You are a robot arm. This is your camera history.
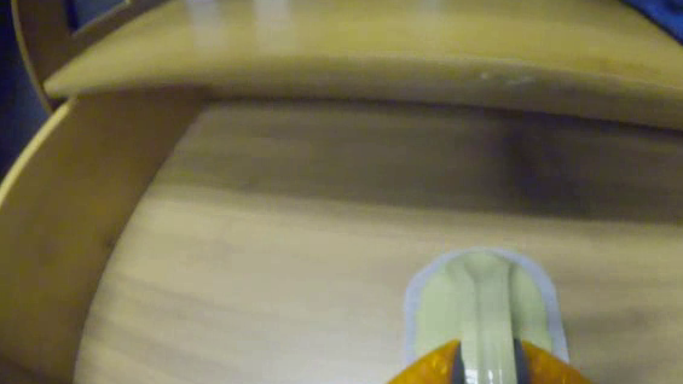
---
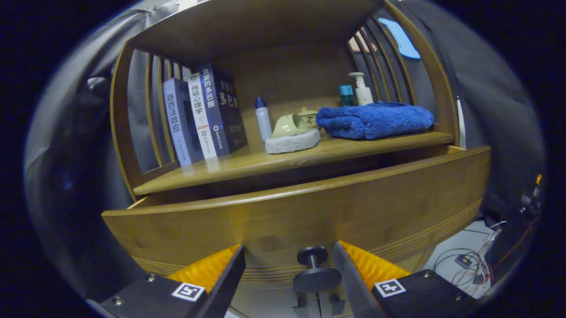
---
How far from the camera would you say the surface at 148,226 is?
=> approximately 135 mm
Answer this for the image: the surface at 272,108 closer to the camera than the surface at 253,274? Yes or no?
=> no
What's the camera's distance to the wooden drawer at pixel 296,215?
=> approximately 129 mm
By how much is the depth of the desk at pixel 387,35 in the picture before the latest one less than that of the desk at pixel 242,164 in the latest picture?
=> 79 mm
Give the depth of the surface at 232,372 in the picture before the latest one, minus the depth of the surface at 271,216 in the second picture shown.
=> 66 mm
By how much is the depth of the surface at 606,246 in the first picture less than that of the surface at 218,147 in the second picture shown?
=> 205 mm
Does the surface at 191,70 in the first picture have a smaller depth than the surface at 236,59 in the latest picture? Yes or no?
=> yes
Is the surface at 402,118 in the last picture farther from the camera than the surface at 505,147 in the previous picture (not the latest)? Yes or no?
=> no
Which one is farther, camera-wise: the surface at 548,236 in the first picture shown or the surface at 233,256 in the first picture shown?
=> the surface at 233,256 in the first picture shown
